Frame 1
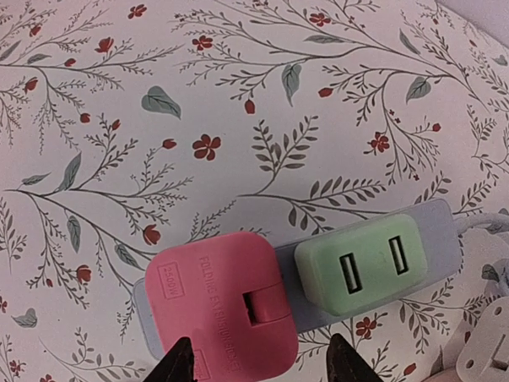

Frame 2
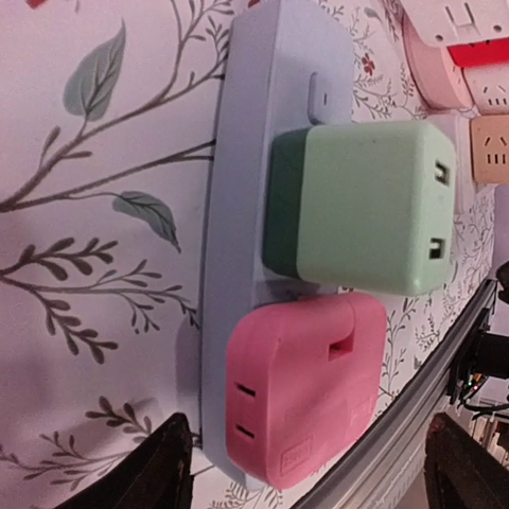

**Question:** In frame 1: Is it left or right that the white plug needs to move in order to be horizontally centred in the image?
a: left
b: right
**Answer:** a

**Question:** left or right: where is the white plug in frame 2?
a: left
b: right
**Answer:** b

